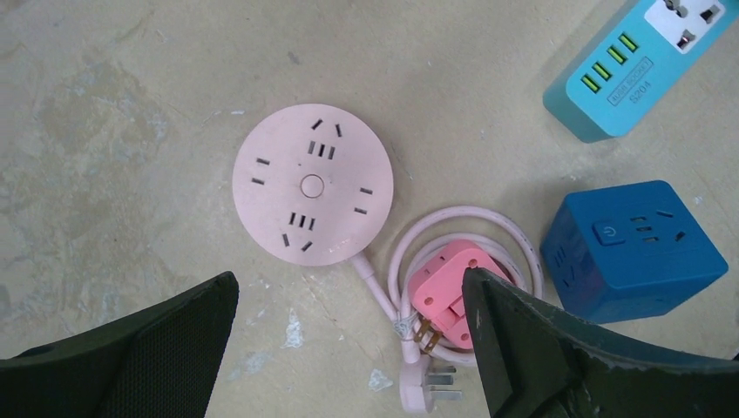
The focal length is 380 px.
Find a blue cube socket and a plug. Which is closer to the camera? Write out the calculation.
Blue cube socket: pixel (629, 252), depth: about 18.5 cm
Plug: pixel (424, 380), depth: about 23.8 cm
Depths: 18.5 < 23.8
Answer: blue cube socket
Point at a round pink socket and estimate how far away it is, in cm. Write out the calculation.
Position in the image: (311, 170)
Endpoints: (312, 104), (312, 265)
Apparent size = 265 - 104 = 161 px
True size: about 9.8 cm
Distance from the camera = focal length * true size / apparent size = 380 * 9.8 / 161 = 23.1 cm
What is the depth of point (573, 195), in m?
0.209
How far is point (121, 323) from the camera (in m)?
0.090
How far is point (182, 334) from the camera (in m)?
0.100
